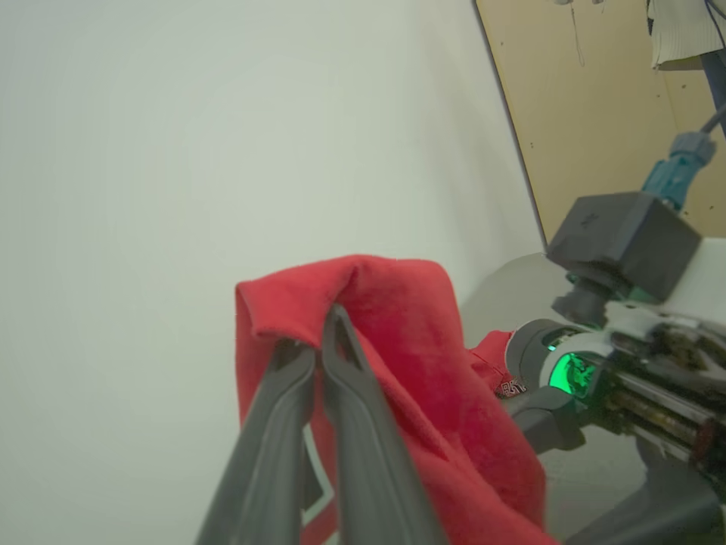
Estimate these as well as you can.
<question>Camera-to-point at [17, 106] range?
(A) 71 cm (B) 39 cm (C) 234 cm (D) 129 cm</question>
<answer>B</answer>
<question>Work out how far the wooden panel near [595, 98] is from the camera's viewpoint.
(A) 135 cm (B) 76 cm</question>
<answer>A</answer>
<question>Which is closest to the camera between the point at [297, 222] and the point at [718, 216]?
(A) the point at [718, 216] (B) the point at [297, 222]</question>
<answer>B</answer>
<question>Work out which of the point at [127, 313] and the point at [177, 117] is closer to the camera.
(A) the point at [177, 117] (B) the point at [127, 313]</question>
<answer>B</answer>
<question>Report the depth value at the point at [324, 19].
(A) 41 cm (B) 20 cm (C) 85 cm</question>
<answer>C</answer>
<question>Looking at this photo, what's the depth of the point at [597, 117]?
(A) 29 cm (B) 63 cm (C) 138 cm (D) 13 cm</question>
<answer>C</answer>
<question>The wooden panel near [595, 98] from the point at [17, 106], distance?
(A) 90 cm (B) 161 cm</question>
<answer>B</answer>
